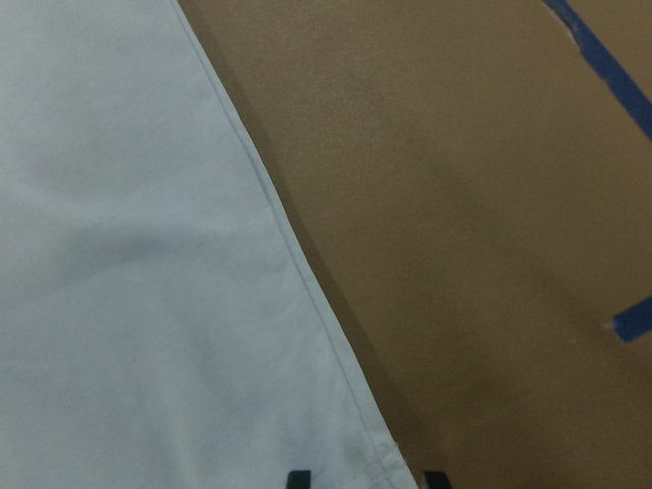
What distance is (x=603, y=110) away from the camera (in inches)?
7.61

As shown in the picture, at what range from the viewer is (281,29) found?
0.224 metres

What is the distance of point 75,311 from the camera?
0.651 feet

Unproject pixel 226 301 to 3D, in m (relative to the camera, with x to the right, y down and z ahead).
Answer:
(-0.041, 0.024, 0.192)

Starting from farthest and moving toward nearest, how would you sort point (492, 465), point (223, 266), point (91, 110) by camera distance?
point (91, 110)
point (223, 266)
point (492, 465)

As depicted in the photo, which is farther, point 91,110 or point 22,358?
point 91,110

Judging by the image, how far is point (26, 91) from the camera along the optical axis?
0.233 metres

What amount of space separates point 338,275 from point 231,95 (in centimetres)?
9.9

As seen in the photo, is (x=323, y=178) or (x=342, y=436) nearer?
(x=342, y=436)

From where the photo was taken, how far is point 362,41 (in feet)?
0.710

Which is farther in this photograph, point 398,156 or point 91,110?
point 91,110

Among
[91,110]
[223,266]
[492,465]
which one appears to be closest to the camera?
[492,465]

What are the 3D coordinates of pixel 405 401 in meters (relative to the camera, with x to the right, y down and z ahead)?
(0.029, 0.059, 0.174)

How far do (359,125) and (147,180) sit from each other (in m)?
0.097

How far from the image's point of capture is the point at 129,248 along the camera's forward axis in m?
0.203

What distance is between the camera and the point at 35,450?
186 millimetres

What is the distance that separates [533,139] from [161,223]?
6.32 inches

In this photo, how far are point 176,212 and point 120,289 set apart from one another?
4.0 centimetres

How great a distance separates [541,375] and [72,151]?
22.2 centimetres

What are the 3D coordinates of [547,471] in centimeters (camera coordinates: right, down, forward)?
(7.6, 7.9, 16.3)

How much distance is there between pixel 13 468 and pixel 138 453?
5.2cm

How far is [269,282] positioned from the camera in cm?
19.2

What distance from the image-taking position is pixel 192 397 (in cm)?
18.3
